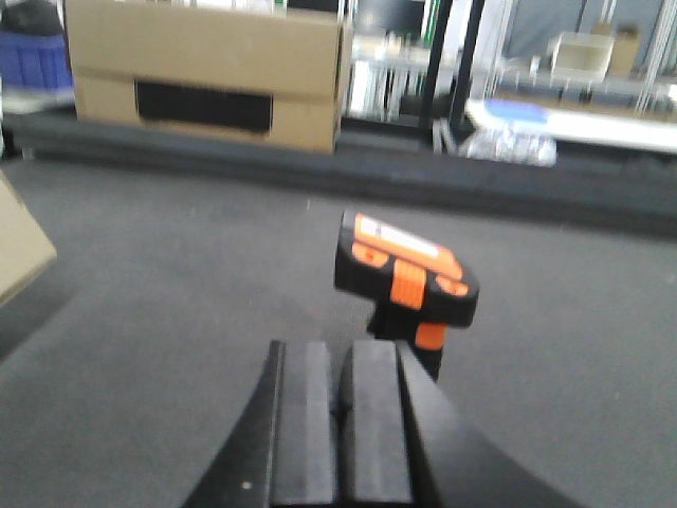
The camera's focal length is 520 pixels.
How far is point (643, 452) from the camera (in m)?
0.436
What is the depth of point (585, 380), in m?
0.519
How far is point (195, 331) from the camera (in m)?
0.533
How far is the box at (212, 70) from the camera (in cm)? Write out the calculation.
True span ≈ 49.4 cm
Endpoints: (69, 54), (346, 85)
Span in the image = √((346 − 69)² + (85 − 54)²) = 279 px
Distance = focal length × true span ÷ span in the image = 520 × 49.4 ÷ 279 = 92.1 cm
